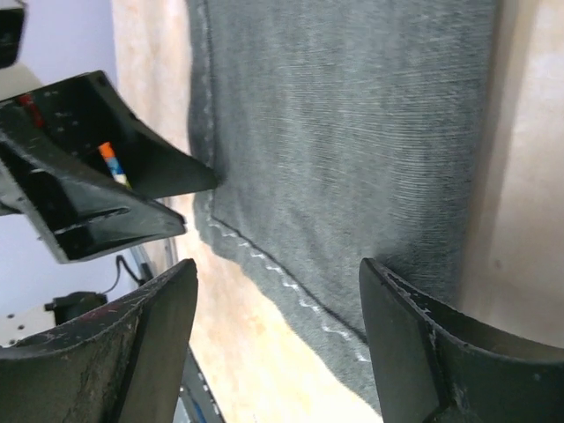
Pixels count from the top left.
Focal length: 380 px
In which lateral direction, left or right, does the cloth at (x=338, y=100) sit relative to the gripper?
A: right B: left
A
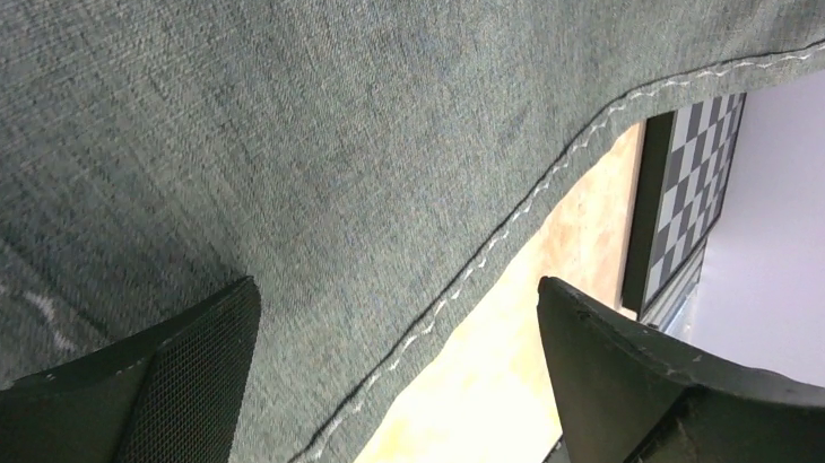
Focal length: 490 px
In which lateral direction, left or right, does the checkered board at (x=709, y=120) sit relative to the gripper?
A: left B: right
B
